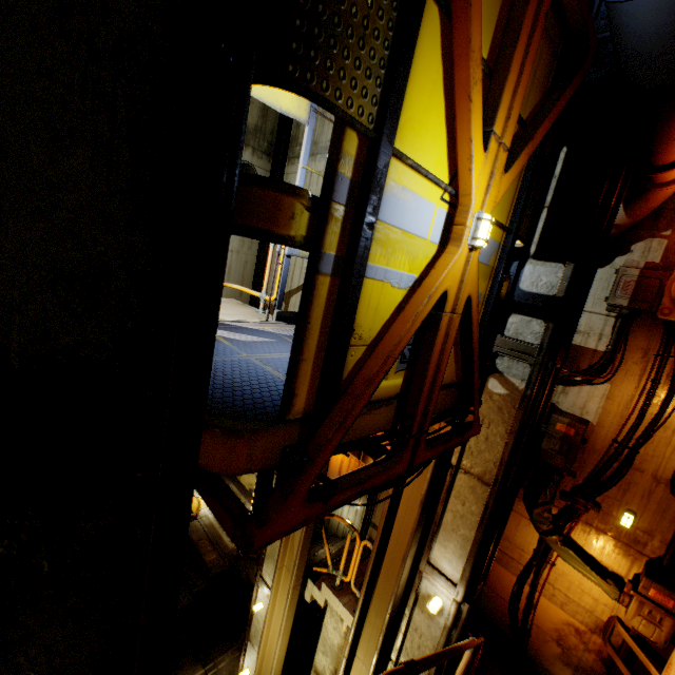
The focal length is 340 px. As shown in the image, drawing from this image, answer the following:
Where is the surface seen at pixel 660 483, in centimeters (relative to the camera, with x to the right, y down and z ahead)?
(449, 203, 469)

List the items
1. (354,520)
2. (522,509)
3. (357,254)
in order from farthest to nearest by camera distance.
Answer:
1. (354,520)
2. (522,509)
3. (357,254)

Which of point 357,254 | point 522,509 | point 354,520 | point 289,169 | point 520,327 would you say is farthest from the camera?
point 289,169

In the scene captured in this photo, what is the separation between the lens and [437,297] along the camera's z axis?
6.38 feet

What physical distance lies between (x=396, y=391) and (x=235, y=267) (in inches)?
388

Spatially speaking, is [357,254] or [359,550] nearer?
[357,254]

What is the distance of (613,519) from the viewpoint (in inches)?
198

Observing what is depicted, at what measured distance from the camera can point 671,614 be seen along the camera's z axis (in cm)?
429

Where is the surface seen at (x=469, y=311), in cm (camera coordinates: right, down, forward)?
(92, -18, 234)

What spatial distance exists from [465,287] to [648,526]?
5.35 meters

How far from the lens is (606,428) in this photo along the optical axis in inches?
201

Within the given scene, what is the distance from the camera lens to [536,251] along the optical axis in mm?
3469

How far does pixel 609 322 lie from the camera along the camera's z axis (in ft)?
16.7

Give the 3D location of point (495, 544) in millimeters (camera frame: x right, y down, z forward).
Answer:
(1922, 2526, 4113)

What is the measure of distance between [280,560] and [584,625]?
5001 millimetres

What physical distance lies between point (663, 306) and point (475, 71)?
4.39 meters

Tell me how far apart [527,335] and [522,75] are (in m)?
2.38

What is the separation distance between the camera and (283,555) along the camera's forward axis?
6.14 metres

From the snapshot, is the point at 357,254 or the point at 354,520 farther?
the point at 354,520

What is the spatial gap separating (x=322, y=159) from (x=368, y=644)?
34.6ft

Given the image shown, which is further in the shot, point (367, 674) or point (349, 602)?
point (349, 602)

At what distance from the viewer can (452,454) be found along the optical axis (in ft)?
13.2

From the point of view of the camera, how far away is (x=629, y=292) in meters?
4.78
